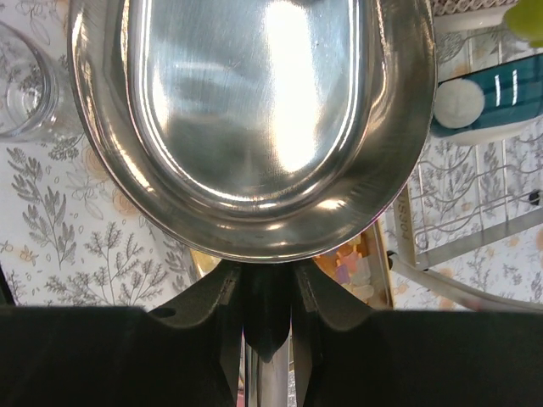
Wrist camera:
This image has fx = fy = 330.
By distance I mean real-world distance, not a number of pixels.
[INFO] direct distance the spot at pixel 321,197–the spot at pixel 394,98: 1.8 inches
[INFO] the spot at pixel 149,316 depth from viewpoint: 1.3 inches
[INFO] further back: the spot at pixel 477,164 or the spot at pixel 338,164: the spot at pixel 477,164
